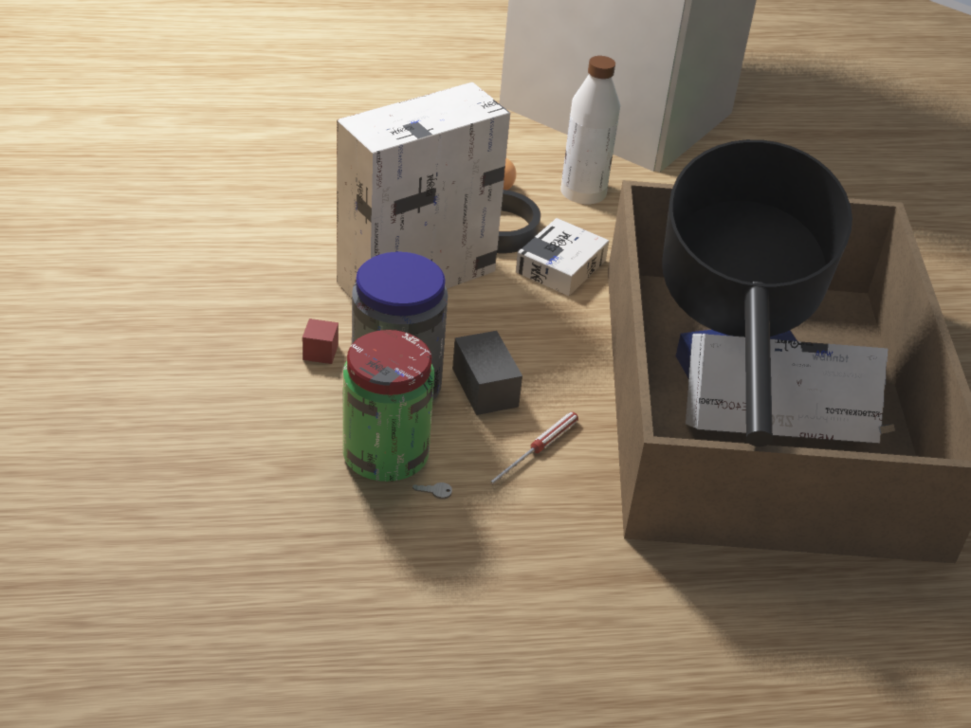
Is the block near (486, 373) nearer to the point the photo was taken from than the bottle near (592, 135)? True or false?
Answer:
True.
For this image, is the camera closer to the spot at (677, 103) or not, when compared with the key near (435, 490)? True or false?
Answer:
False.
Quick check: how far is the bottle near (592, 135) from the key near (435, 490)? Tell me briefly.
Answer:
approx 52 centimeters
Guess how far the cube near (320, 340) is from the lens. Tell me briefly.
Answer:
Estimated at 134 centimeters.
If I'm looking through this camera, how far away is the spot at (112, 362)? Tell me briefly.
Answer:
Estimated at 133 centimeters.
